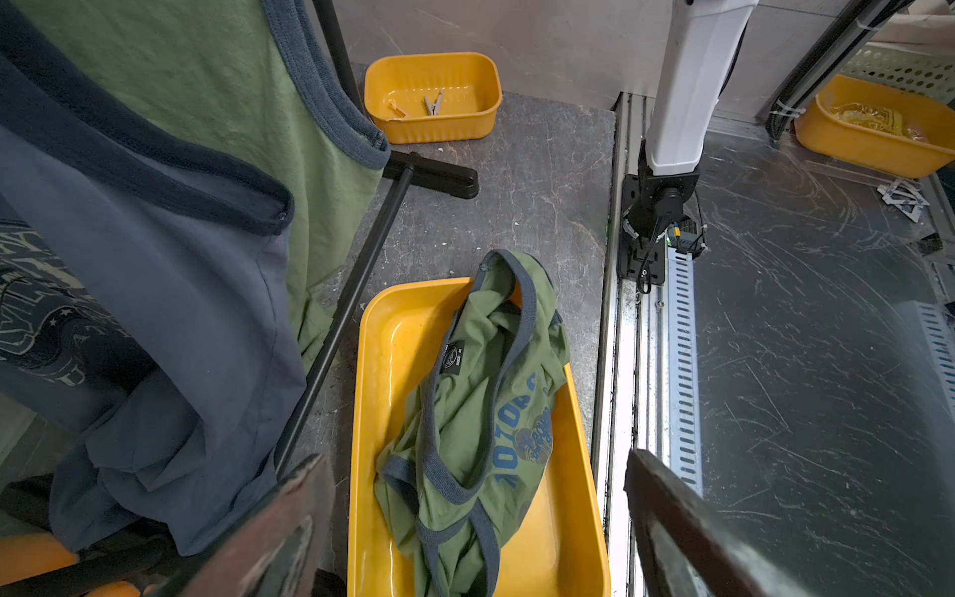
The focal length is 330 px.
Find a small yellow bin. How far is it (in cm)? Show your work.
Location: (433, 130)
Endpoints: (430, 53), (436, 142)
Size in pixels = √((436 - 430)² + (142 - 53)²) = 89 px
Real size ≈ 17.8 cm
Distance = focal length × real size / size in pixels = 330 × 17.8 / 89 = 66.0 cm
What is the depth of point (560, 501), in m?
0.390
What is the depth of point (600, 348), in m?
0.486
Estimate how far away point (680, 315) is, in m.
0.501
